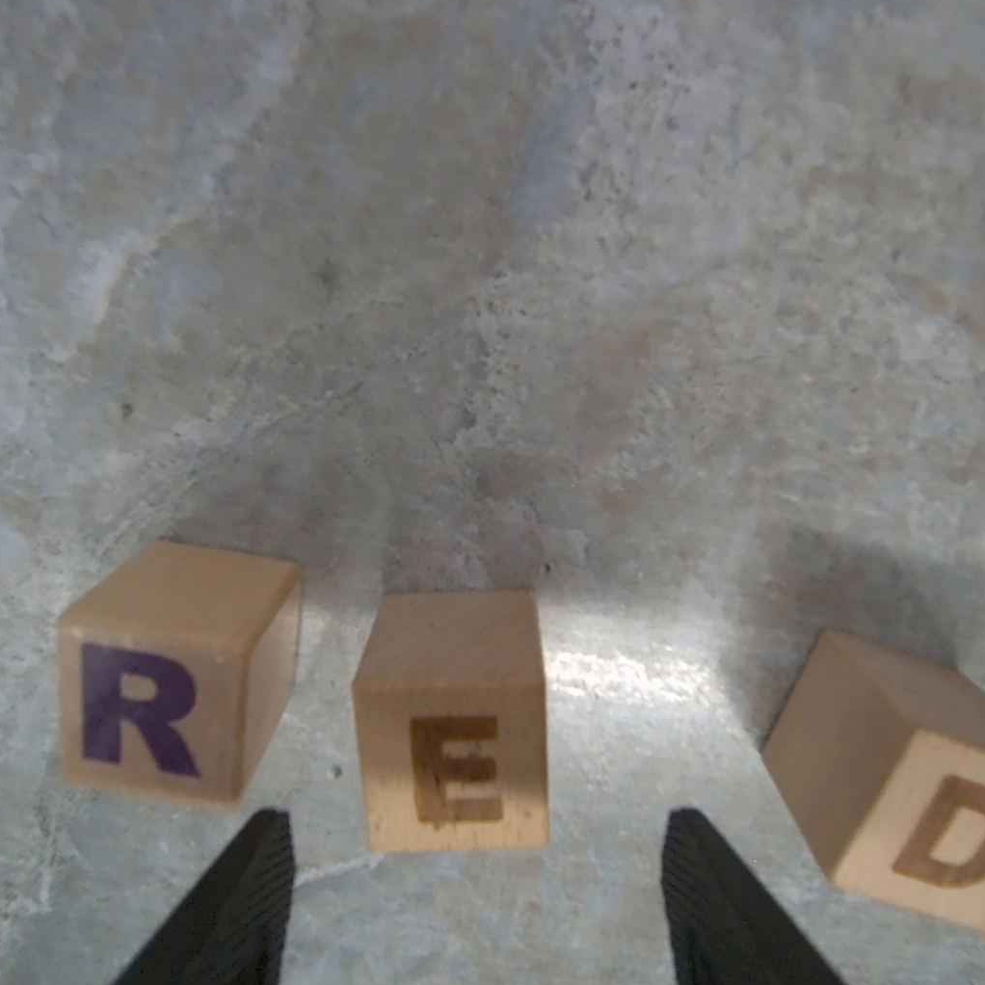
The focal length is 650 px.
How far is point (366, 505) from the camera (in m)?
0.121
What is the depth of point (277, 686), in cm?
11.8
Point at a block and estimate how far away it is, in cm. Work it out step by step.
Location: (928, 796)
Edges: (862, 894), (970, 682)
Size in the image = sqrt((970 - 862)^2 + (894 - 682)^2) = 238 px
True size ≈ 4.0 cm
Distance = focal length * true size / size in the image = 650 * 4.0 / 238 = 10.9 cm
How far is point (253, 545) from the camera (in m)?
0.124
